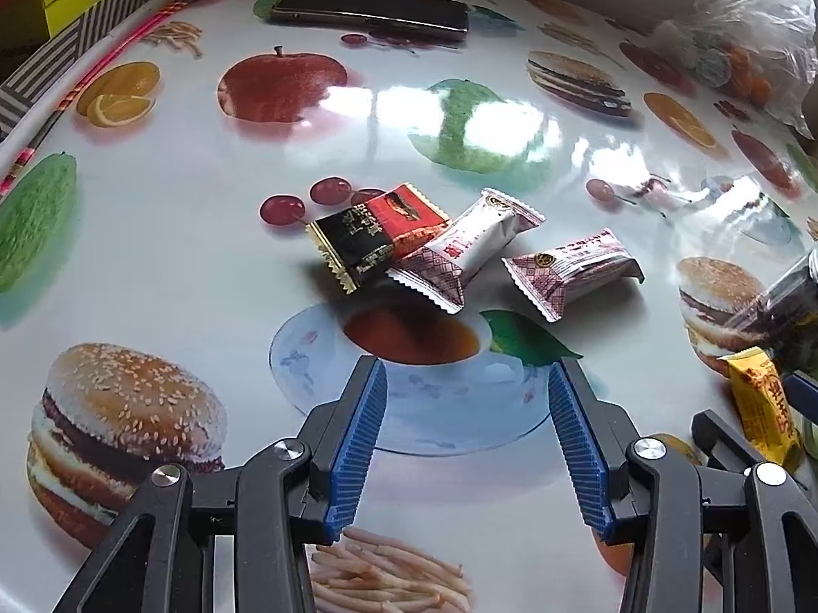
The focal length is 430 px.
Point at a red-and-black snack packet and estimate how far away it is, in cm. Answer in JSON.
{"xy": [361, 240], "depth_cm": 16.3}
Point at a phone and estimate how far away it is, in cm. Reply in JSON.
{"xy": [311, 3], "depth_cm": 28.7}
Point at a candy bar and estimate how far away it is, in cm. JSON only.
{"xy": [441, 265], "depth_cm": 16.4}
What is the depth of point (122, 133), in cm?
17.9
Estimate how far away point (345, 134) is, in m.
0.216
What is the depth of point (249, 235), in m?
0.168
